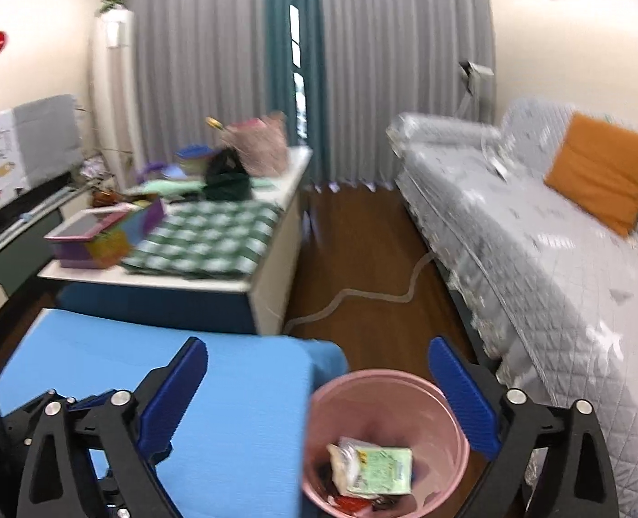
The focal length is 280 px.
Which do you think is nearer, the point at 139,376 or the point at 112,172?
the point at 139,376

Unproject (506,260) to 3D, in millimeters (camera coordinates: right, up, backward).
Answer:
(417, -2, -524)

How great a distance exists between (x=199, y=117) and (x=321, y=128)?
990 millimetres

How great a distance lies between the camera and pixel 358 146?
2.014 m

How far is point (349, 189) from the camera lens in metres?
2.062

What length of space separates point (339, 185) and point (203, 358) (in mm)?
2146

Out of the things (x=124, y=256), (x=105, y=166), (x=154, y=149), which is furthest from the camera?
(x=154, y=149)

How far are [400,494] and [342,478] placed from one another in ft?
0.390

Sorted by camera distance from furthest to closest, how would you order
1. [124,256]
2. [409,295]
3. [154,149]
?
[154,149] > [409,295] > [124,256]

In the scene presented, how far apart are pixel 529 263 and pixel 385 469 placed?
48.1 cm

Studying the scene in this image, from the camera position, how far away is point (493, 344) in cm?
53.7

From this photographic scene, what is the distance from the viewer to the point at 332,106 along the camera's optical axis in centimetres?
183.7

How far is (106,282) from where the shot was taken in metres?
0.411

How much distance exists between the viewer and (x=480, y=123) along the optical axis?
1720 millimetres

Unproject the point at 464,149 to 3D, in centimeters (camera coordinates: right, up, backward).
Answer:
(84.0, 63.7, -137.8)

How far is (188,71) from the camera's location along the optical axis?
1.693 m

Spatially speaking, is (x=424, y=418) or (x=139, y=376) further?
(x=424, y=418)

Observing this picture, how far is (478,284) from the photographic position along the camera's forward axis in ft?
2.135

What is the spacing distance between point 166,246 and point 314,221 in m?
1.150

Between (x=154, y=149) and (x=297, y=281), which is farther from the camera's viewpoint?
(x=154, y=149)

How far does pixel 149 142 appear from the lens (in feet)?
6.481

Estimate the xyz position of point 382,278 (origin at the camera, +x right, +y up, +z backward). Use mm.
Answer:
(248, -77, -1082)

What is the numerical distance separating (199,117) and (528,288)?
2.341 m
